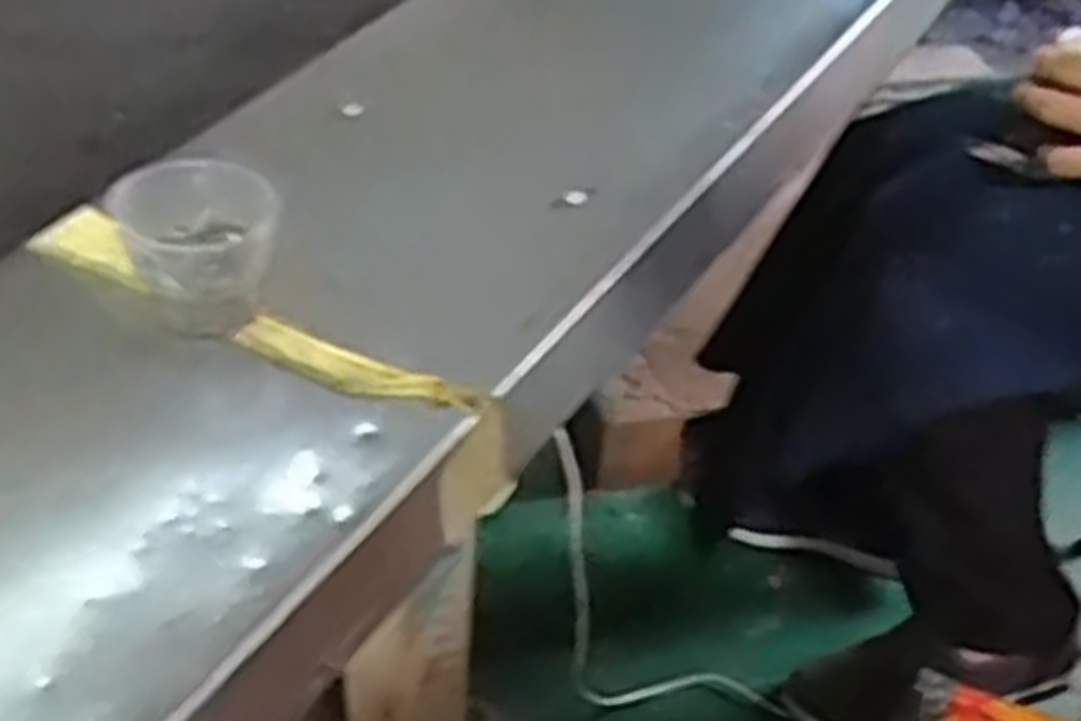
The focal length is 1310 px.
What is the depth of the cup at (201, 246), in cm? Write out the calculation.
Opposite edges: (102, 206), (281, 206)
Actual size ~ 7.4 cm
Size in the image = 281 - 102 = 179 px
Distance from the camera = focal length * actual size / size in the image = 1310 * 7.4 / 179 = 54.2 cm
